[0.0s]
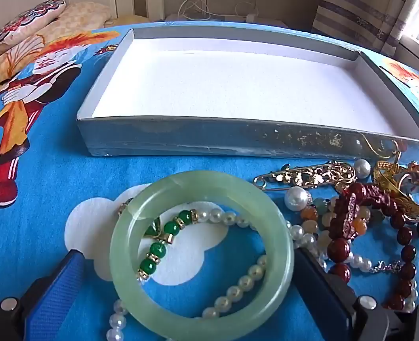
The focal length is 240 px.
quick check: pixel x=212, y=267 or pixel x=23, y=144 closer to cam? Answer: Pixel x=212, y=267.
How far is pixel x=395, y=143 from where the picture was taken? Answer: 14.6 cm.
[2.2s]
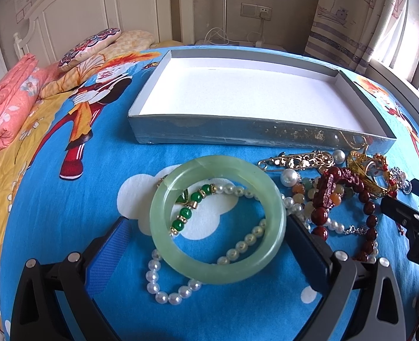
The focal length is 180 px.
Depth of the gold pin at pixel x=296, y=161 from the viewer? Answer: 14.1 cm.
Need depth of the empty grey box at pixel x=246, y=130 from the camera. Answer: 13.8 cm.
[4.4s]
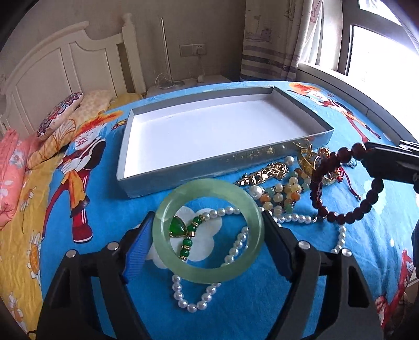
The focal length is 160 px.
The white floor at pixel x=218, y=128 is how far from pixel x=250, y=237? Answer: 17.5 cm.
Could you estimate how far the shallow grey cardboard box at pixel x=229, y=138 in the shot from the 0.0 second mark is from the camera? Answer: 14.3 cm.
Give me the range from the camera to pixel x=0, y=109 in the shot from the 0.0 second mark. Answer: 18.7 cm.
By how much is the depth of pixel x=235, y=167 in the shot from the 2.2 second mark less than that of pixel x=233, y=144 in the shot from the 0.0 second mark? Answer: 3.6 cm.
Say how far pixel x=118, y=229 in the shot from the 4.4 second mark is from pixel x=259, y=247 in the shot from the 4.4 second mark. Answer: 13.1 cm.
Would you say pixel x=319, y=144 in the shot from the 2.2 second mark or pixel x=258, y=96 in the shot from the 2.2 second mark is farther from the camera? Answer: Pixel x=258, y=96 in the shot from the 2.2 second mark.
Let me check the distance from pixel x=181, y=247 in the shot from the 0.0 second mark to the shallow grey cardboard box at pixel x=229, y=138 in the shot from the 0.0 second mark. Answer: 6.8 cm.
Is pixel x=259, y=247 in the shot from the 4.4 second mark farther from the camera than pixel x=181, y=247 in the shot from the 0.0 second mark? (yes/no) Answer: No.
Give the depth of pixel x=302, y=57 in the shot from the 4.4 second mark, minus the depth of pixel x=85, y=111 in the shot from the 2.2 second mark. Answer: 33.1 cm.
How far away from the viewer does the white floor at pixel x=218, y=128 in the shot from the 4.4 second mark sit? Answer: 23.4 cm.
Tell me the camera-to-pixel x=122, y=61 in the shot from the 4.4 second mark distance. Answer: 72.0 cm.
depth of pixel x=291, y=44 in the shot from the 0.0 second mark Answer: 25.4 cm.
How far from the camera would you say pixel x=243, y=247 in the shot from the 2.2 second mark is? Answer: 10.4 cm.
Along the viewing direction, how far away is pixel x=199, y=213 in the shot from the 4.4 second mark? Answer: 14.9 cm.
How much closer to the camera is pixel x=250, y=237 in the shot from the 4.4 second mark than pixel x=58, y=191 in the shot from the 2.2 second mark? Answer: 3.0 cm.
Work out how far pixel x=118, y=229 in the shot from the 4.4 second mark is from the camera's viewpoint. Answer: 13.7 cm.
